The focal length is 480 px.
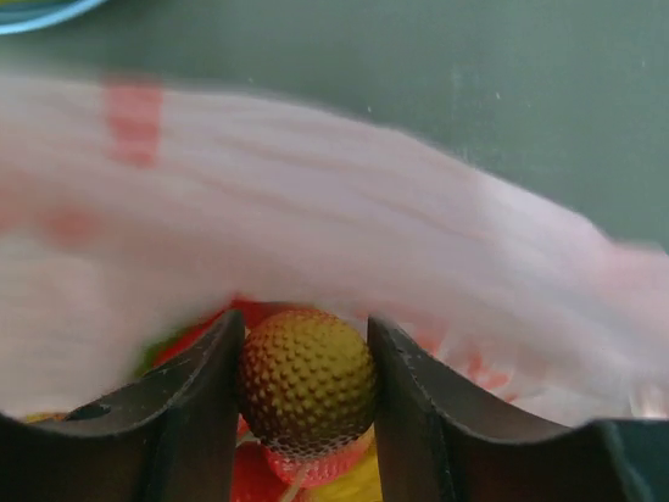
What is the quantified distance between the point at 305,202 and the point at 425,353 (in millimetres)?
129

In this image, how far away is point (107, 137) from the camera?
21.7 centimetres

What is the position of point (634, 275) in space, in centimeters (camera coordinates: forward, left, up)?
(23.4, -14.6, -1.2)

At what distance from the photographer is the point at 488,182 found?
223mm

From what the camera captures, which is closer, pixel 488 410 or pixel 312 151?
pixel 488 410

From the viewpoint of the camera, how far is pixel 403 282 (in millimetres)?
225

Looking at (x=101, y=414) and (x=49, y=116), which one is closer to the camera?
(x=101, y=414)

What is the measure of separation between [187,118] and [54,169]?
0.221 feet

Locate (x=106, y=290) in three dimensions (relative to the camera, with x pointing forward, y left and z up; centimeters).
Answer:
(23.4, 11.4, -2.0)

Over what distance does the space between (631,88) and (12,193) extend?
0.955ft

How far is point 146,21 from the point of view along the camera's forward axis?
0.21m

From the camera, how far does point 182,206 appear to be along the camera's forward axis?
0.735 ft

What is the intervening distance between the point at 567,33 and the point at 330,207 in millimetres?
130

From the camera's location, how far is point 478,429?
63 millimetres

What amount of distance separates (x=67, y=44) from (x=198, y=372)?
0.19 metres

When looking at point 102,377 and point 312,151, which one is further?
point 102,377

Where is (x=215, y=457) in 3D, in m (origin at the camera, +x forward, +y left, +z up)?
(0.092, 0.023, -0.041)

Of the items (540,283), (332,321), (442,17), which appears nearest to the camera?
(332,321)

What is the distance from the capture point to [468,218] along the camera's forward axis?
0.736 ft

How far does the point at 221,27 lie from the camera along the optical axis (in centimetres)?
21.0

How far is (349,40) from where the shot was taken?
0.21m

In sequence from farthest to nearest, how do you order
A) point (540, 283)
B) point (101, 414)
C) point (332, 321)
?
point (540, 283) > point (332, 321) > point (101, 414)

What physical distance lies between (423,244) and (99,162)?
15.6 cm
